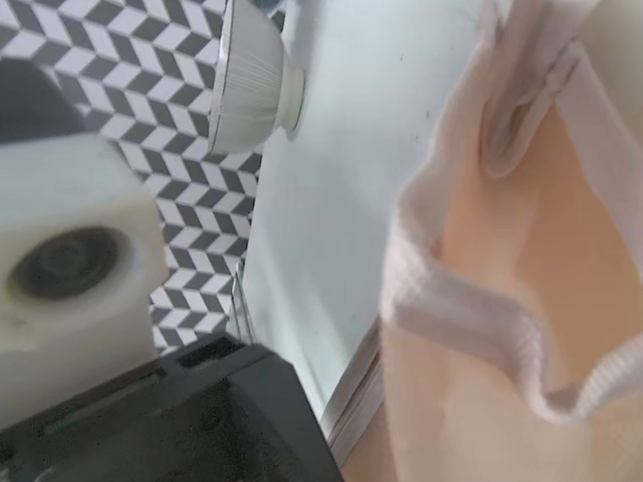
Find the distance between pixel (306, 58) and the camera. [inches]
16.5 in
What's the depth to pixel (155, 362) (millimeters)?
168 mm
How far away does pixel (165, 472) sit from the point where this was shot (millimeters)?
162 mm
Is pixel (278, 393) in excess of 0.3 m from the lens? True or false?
false
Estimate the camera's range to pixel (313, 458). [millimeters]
139 mm
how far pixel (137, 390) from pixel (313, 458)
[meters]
0.055 m
